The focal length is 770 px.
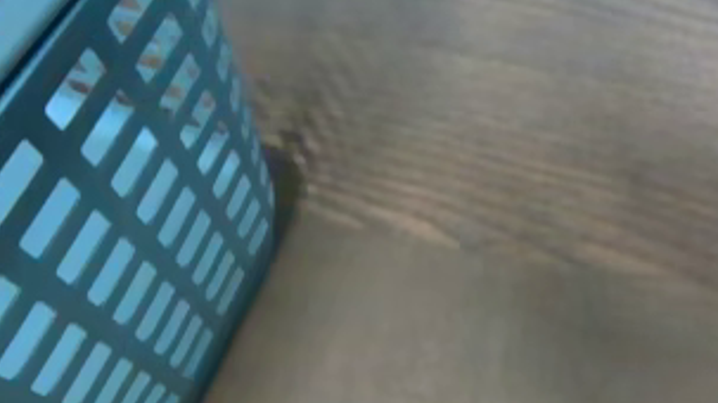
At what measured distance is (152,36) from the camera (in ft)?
0.937

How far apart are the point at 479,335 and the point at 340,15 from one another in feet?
0.879

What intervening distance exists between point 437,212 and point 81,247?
24.7cm

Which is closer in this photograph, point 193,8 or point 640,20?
point 193,8

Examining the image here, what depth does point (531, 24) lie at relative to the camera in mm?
539

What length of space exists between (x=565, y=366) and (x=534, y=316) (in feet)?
0.112

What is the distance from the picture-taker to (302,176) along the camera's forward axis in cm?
51.3

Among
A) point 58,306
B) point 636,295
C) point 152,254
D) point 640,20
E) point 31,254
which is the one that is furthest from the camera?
point 640,20

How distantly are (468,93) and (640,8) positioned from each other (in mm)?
140

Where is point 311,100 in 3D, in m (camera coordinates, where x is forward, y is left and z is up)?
(0.543, 0.030, 0.069)

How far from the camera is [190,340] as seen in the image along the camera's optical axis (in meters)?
0.390

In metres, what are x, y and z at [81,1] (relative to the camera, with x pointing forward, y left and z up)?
(0.226, 0.075, 0.055)

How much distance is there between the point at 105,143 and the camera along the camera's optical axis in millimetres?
278

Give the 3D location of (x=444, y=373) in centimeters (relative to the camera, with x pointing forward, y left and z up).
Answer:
(43.0, -4.9, -9.7)

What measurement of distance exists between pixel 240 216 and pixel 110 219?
11.6 centimetres

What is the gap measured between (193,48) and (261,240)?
15.1 centimetres

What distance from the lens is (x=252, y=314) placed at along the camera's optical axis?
0.471 meters

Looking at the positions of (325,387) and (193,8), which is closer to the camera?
(193,8)

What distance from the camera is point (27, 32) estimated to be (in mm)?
210

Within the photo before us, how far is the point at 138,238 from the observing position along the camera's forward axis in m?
0.314

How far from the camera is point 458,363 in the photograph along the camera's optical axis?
0.431 m

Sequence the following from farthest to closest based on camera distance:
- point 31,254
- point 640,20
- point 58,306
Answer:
point 640,20 > point 58,306 > point 31,254

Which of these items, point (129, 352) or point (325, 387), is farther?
point (325, 387)
